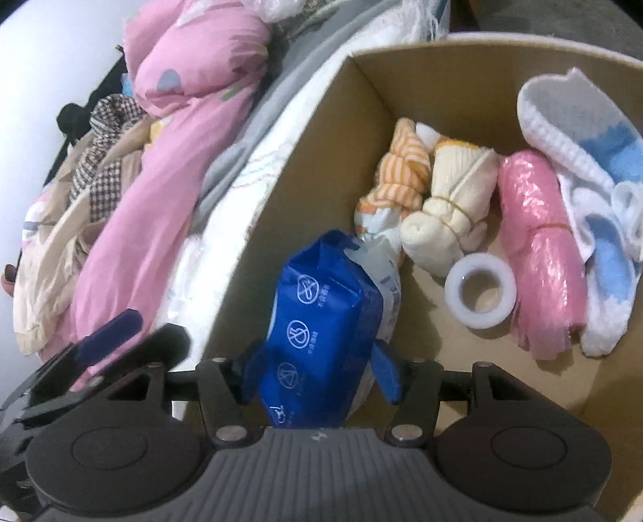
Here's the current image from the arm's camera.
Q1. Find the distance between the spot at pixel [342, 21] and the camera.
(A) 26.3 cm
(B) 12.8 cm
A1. A

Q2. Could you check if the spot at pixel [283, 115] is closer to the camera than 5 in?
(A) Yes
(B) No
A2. B

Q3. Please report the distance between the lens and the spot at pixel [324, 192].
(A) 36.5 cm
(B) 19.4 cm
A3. B

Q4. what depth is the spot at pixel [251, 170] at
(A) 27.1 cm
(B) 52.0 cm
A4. A

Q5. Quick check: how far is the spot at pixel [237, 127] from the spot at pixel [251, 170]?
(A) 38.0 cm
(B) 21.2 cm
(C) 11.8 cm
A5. C

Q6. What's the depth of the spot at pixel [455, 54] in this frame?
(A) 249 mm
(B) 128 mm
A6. B

